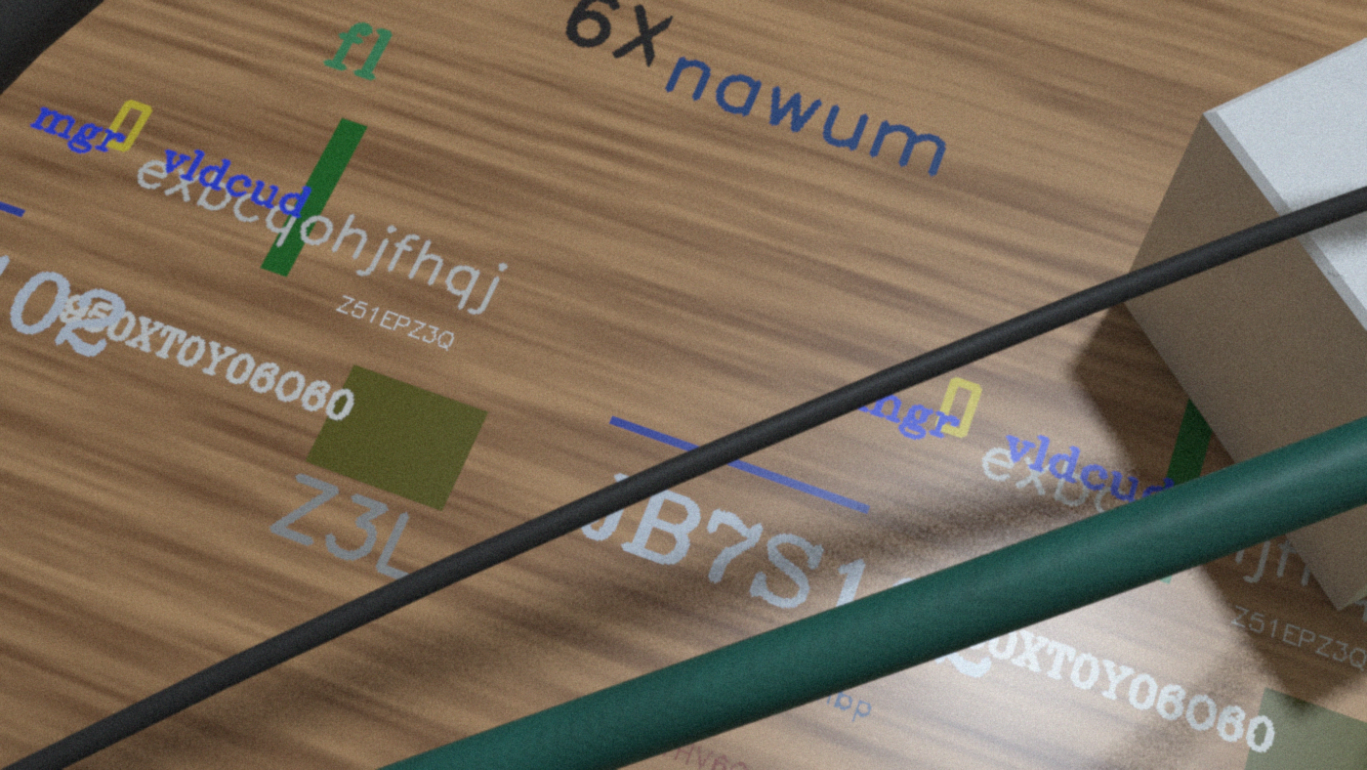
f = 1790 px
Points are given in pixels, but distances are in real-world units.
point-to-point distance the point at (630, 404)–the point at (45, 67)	217 millimetres
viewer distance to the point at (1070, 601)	227 millimetres
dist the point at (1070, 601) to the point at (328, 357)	329 millimetres
